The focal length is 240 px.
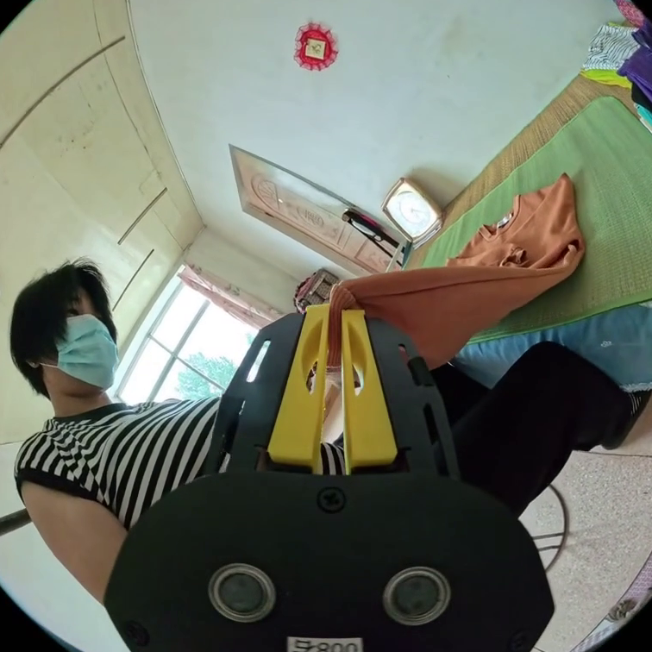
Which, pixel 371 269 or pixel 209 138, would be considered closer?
pixel 209 138

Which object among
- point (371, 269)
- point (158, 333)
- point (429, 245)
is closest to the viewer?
point (429, 245)

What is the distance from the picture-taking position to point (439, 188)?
1.22m

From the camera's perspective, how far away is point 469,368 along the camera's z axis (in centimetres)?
67.1

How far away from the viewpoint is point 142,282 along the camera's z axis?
2.94 m

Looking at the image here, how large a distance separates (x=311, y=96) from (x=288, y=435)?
1.66 m

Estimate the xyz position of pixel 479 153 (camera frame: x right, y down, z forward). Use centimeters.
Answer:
(78.0, -86.9, 88.6)

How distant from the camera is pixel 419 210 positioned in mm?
1359

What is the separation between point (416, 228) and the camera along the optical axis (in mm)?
1491

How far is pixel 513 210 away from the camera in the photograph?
22.83 inches

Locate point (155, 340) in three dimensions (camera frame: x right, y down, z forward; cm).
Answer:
(-282.5, 26.5, 346.0)

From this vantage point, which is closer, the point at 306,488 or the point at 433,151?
the point at 306,488

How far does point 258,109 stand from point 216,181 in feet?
4.37

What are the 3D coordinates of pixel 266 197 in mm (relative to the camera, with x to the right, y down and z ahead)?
(-641, -1341, 2280)

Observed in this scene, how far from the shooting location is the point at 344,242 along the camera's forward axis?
2428mm

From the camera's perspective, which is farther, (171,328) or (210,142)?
(171,328)

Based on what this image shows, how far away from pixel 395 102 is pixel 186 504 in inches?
57.95

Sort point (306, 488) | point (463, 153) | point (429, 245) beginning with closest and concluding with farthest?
point (306, 488) → point (463, 153) → point (429, 245)

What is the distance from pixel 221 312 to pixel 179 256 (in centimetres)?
116.5

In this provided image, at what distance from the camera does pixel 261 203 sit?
8.013 ft

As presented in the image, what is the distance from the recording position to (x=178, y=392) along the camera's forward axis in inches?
136.51

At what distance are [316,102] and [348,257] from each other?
1762 mm

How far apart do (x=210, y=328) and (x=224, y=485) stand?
405.1cm
